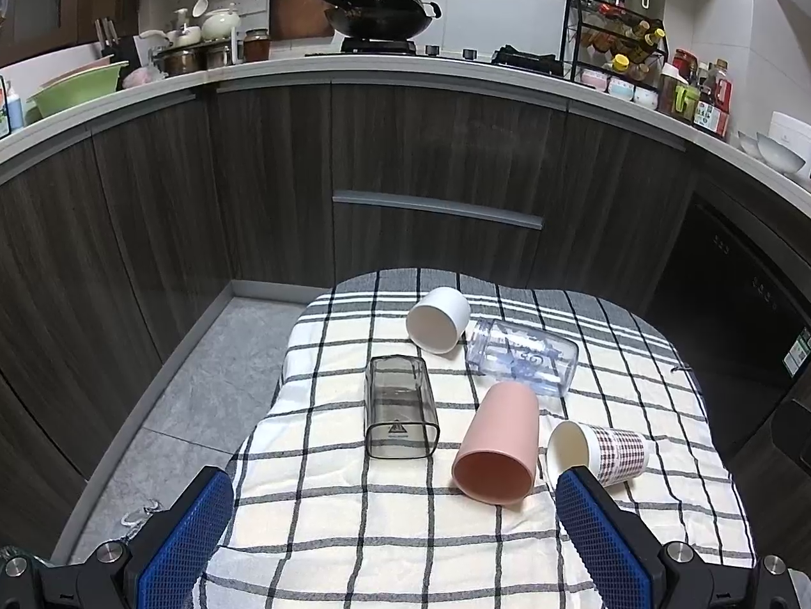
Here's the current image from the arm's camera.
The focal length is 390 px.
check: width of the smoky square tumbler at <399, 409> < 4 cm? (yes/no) No
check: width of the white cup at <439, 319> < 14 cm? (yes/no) Yes
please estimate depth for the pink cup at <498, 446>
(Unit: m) ~0.30 m
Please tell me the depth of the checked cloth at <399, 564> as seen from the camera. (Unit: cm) ~29 cm
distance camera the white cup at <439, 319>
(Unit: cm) ~45 cm
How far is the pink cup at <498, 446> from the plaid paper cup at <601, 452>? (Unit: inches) ~4 in
